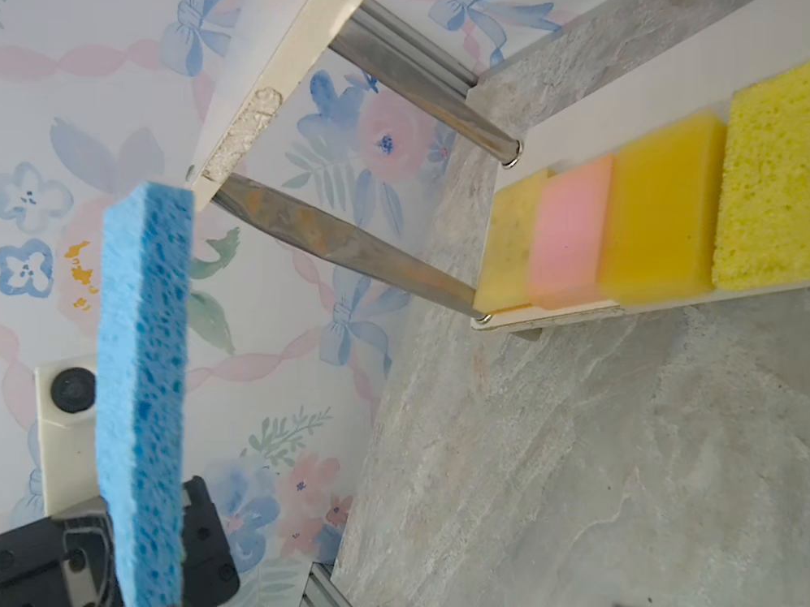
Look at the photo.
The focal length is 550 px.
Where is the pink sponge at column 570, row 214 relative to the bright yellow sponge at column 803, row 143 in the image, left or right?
Left.
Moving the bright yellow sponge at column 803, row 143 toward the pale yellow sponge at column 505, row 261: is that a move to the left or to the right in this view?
Left.
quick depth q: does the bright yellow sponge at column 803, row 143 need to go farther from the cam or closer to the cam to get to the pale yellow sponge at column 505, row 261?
Farther.
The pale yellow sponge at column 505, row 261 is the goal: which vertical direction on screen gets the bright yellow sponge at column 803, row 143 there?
Down.
